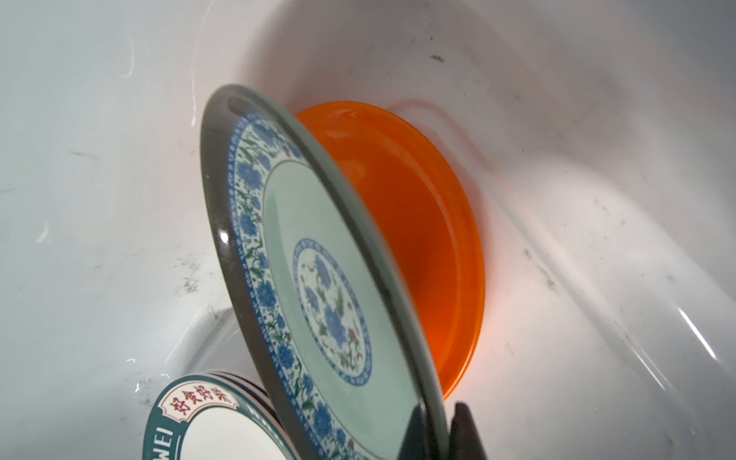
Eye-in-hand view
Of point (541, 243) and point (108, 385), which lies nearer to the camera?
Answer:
Point (541, 243) is nearer.
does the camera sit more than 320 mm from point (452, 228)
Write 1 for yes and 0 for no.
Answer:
0
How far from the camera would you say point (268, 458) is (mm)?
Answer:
235 mm, roughly.
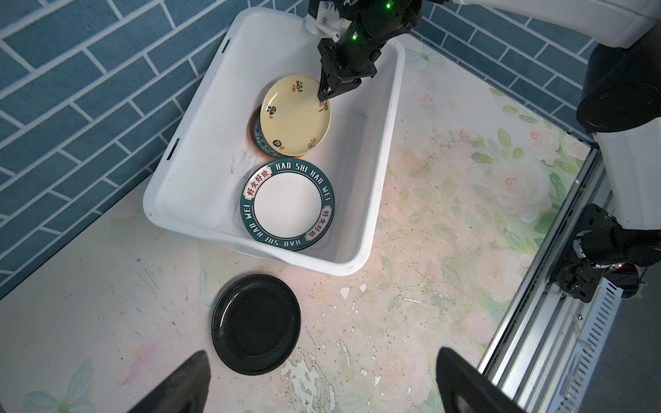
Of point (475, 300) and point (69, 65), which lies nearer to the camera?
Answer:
Point (69, 65) is nearer.
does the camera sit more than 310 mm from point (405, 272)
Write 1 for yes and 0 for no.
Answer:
1
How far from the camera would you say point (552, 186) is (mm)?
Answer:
508 mm, roughly.
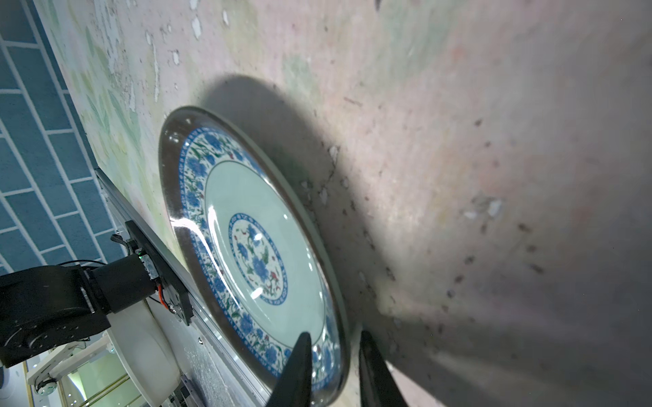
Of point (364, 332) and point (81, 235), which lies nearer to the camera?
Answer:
Point (364, 332) is nearer.
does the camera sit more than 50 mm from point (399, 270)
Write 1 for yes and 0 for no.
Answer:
1
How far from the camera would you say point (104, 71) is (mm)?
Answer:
212 mm, roughly.
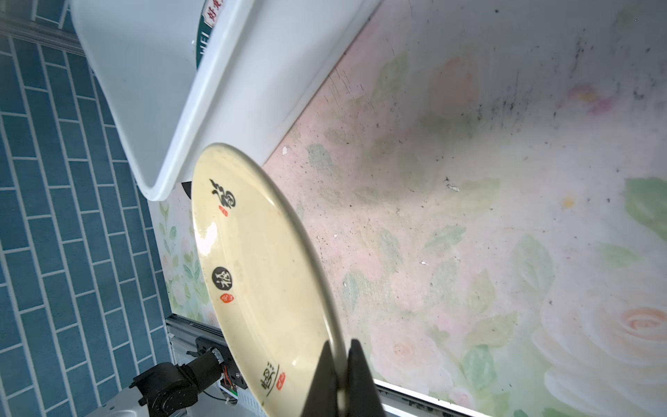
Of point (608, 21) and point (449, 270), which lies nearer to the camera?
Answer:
Point (608, 21) is nearer.
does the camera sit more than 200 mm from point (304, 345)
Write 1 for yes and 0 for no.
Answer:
0
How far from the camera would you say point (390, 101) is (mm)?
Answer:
240 mm, roughly.
